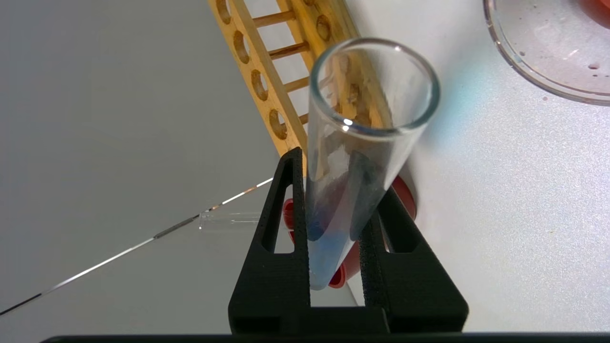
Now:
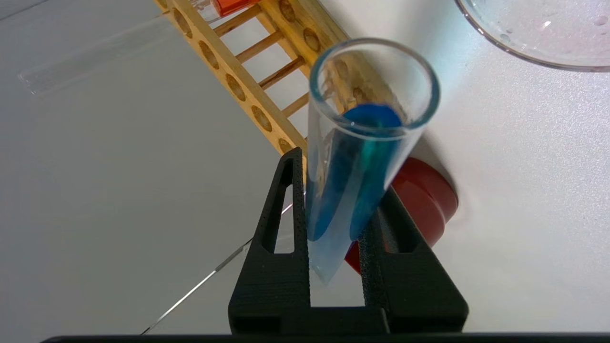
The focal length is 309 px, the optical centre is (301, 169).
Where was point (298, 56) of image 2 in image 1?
[304, 41]
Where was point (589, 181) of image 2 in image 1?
[536, 213]
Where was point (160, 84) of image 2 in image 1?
[146, 30]
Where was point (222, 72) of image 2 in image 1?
[232, 28]
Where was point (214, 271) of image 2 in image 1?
[152, 239]
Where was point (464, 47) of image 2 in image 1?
[466, 69]
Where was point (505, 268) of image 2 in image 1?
hidden
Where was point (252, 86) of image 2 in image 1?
[261, 50]
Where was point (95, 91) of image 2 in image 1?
[70, 14]
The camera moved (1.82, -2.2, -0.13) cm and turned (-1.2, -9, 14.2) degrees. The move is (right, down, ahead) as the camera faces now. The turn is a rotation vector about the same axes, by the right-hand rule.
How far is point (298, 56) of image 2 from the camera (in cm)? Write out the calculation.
In image 1: (304, 41)
Lens distortion: small
Corrected for the turn = (304, 41) rotated by (1.2, 9, -14.2) degrees = (320, 30)
Shift in y = 30 - 56 = -26 px
Pixels from centre = 30 - 169 = -139 px
Depth = (focal length · move down - pixels from centre · move ahead) / shift = (309 · (-2.2) - (-139) · (-0.13)) / (-26) = (-679.8 - 18.07) / (-26) = -697.87 / (-26) = 26.8 cm
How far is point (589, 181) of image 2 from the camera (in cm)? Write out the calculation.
In image 1: (536, 213)
Lens distortion: small
Corrected for the turn = (536, 213) rotated by (1.2, 9, -14.2) degrees = (627, 138)
Shift in y = 138 - 181 = -43 px
Pixels from centre = 138 - 169 = -31 px
Depth = (focal length · move down - pixels from centre · move ahead) / shift = (309 · (-2.2) - (-31) · (-0.13)) / (-43) = (-679.8 - 4.03) / (-43) = -683.83 / (-43) = 15.9 cm
